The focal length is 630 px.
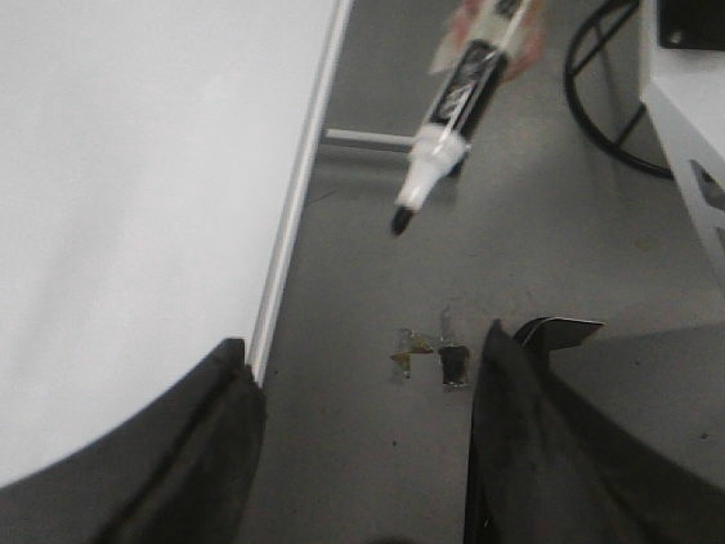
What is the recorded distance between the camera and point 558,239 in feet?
3.732

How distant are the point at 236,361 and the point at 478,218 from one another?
1.084 m

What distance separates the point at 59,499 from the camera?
0.206 ft

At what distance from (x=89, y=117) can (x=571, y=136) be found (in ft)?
3.458

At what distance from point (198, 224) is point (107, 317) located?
0.258 ft

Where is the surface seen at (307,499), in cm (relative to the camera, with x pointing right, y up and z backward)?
(-7.8, -32.1, -92.0)

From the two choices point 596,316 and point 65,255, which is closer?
point 65,255

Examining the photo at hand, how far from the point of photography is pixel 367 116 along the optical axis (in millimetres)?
1239

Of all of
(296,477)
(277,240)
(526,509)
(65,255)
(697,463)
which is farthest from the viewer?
(296,477)

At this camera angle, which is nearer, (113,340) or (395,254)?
(113,340)

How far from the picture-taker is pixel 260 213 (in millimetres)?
415

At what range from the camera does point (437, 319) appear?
1010mm

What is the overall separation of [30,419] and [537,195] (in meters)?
1.011

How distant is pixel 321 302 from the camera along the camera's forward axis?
1018mm

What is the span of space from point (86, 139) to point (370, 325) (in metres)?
0.705

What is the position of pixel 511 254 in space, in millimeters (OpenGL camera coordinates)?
(267, 31, -1128)

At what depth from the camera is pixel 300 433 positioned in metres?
0.951

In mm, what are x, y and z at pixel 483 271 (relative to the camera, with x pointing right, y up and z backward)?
(198, 1, -1035)

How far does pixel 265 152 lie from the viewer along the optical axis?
42.5 cm

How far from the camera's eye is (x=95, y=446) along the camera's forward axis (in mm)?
76

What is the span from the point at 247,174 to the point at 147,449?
35.3 cm

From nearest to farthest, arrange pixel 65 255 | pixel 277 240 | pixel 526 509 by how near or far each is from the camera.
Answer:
1. pixel 526 509
2. pixel 65 255
3. pixel 277 240

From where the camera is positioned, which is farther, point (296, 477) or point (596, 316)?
point (596, 316)
